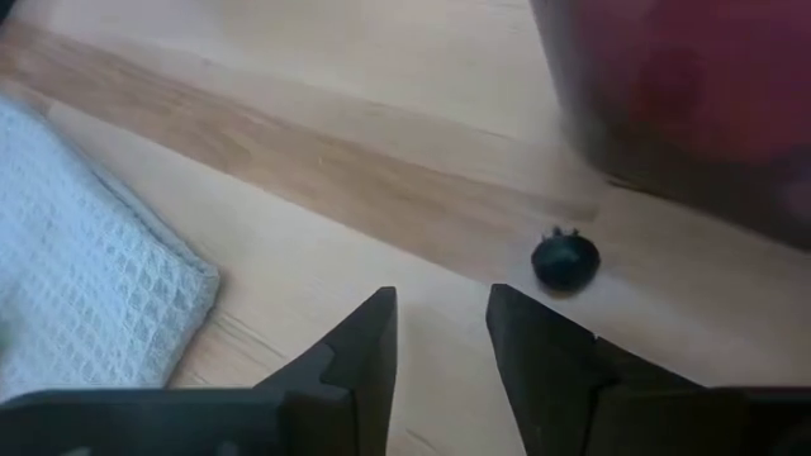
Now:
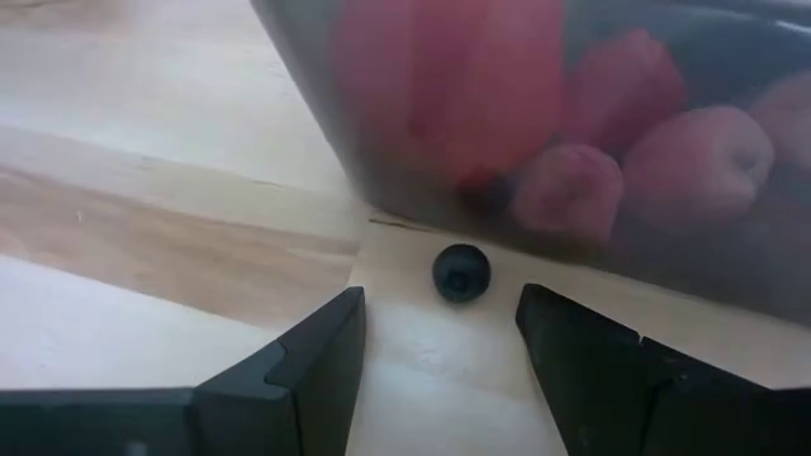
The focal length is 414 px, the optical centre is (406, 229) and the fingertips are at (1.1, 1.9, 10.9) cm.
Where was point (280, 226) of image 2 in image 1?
[505, 181]
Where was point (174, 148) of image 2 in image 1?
[398, 94]
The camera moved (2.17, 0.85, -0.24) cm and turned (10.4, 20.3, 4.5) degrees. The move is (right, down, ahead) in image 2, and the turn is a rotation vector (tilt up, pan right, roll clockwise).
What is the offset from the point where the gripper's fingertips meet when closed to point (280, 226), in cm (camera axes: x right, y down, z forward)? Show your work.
Match in image 1: (505, 181)
Lens distortion: small
Corrected for the turn = (505, 181) rotated by (-10.4, -20.3, -4.5) degrees = (355, 256)
Shift in x = 355 − 280 = 75 px
Pixels from centre = 355 − 406 = -51 px
Depth = (focal length × move right − pixels from centre × move ahead) / shift = (414 × 2.17 − (-51) × (-0.24)) / 75 = (898.38 − 12.24) / 75 = 886.14 / 75 = 11.8 cm
Right of the camera = (x − centre x) × depth / focal length = (280 − 406) × 11.8 / 414 = -3.6 cm
Down from the camera = (y − centre y) × depth / focal length = (226 − 229) × 11.8 / 414 = -0.1 cm
From the fingertips = (right, down, depth) − fingertips = (-3.6, -0.1, 11.8) − (1.1, 1.9, 10.9) = (-4.7, -2.0, 0.9) cm
Between the fingers? maybe
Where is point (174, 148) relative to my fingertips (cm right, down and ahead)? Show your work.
Match in image 1: (398, 94)
Lens distortion: small
Corrected for the turn = (398, 94) rotated by (-10.4, -20.3, -4.5) degrees = (239, 174)
Shift in x = 239 − 174 = 65 px
Pixels from centre = 239 − 406 = -167 px
Depth = (focal length × move right − pixels from centre × move ahead) / shift = (414 × 2.17 − (-167) × (-0.24)) / 65 = (898.38 − 40.08) / 65 = 858.3 / 65 = 13.2 cm
Right of the camera = (x − centre x) × depth / focal length = (174 − 406) × 13.2 / 414 = -7.4 cm
Down from the camera = (y − centre y) × depth / focal length = (148 − 229) × 13.2 / 414 = -2.6 cm
From the fingertips = (right, down, depth) − fingertips = (-7.4, -2.6, 13.2) − (1.1, 1.9, 10.9) = (-8.5, -4.5, 2.3) cm
Between the fingers? no
